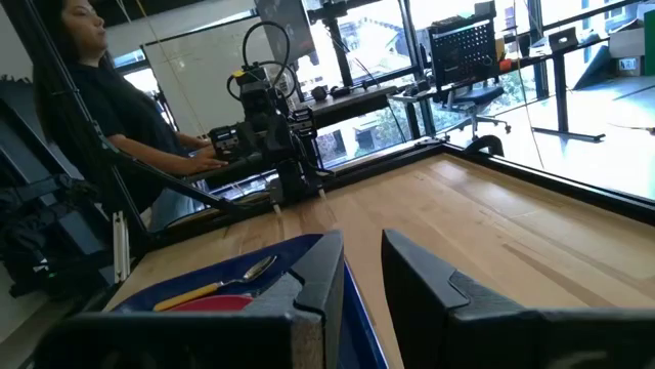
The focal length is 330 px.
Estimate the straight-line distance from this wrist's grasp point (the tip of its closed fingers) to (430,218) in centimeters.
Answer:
43.4

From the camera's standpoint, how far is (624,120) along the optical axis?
285.0cm

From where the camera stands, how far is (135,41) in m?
2.977

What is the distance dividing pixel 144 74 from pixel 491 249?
3.451m

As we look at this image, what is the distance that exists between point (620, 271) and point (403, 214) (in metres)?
0.291

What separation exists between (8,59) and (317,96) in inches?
68.60

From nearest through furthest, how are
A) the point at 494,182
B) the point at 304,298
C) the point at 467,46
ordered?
the point at 304,298
the point at 494,182
the point at 467,46

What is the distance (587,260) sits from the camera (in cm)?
34.1

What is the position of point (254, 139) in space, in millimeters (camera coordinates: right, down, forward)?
(-129, -74, 537)

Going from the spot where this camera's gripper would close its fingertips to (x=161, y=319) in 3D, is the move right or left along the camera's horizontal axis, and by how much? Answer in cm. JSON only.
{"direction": "left", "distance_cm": 2.9}

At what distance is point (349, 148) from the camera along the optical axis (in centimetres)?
316.7

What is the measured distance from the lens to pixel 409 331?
79 mm

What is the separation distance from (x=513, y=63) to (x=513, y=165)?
2.240 metres

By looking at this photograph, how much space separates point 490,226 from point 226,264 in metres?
0.400

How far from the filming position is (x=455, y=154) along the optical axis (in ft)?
2.465

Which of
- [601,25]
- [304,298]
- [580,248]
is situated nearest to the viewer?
[304,298]

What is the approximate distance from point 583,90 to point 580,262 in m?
4.663

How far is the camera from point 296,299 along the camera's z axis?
61mm

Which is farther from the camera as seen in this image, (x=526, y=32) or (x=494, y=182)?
(x=526, y=32)

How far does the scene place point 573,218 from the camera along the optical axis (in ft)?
1.355

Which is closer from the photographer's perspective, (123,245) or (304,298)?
(304,298)

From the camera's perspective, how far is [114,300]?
0.565 metres

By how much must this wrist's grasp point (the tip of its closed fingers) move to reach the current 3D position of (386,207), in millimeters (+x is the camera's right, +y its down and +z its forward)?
(85, 21, 495)

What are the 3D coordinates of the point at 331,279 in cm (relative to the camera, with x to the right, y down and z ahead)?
(-0.1, 2.0, 7.0)

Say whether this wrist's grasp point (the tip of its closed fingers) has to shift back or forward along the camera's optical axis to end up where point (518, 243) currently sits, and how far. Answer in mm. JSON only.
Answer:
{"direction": "forward", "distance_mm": 290}

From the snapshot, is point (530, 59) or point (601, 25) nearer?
point (530, 59)

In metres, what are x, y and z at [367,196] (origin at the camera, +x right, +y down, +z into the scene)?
(0.070, 0.022, 0.683)
